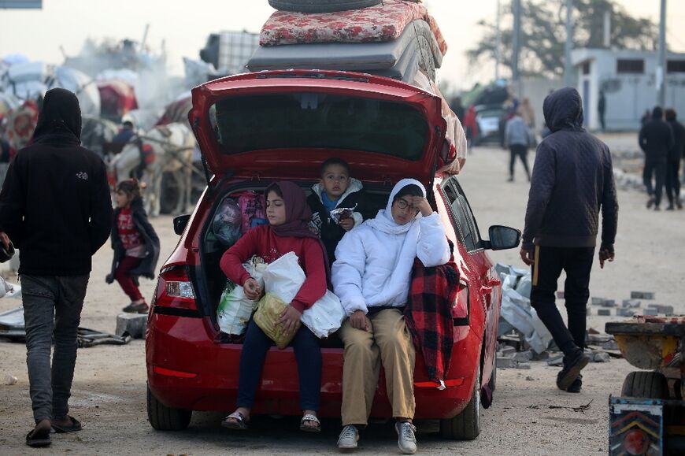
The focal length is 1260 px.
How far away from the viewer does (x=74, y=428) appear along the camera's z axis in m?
6.86

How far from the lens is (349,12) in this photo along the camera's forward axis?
8820 millimetres

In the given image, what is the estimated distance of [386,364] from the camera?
638cm

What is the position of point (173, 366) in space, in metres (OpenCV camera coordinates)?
(-0.87, 0.71, 6.50)

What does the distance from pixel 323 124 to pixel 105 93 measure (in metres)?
32.1

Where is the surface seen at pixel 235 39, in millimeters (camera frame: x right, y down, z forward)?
(-2614, -4610, 30969)

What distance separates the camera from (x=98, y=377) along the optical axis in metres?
8.69

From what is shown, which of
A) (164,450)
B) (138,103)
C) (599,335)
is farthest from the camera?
(138,103)

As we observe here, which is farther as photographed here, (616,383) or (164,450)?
(616,383)

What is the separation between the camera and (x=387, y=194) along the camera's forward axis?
287 inches

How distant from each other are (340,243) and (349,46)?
2028 millimetres

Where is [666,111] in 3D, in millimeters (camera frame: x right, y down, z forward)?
(6340, -2280, 24734)

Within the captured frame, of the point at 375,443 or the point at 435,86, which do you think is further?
the point at 435,86

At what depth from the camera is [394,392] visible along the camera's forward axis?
6.32 meters

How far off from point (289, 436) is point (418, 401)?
2.87 feet

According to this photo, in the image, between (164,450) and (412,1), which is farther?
(412,1)

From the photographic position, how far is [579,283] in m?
8.45

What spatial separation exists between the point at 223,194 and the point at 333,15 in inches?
86.9

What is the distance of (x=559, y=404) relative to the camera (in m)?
7.91

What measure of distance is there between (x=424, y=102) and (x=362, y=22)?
2050 mm

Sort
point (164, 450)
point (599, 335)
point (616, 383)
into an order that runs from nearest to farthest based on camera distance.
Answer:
point (164, 450) < point (616, 383) < point (599, 335)

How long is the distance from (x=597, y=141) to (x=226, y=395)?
344 cm

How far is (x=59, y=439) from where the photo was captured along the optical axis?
21.7 feet
